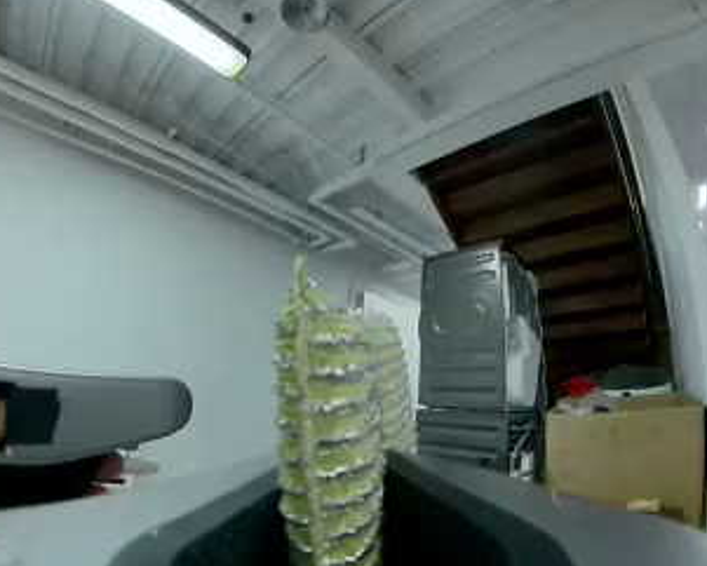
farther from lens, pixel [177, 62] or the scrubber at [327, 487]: pixel [177, 62]
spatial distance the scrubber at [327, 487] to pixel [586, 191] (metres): 2.56
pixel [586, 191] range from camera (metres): 2.03
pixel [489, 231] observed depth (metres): 2.49
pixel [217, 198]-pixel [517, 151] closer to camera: pixel [517, 151]
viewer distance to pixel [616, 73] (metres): 1.33
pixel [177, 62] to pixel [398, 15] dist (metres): 1.33
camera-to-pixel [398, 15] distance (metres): 1.51
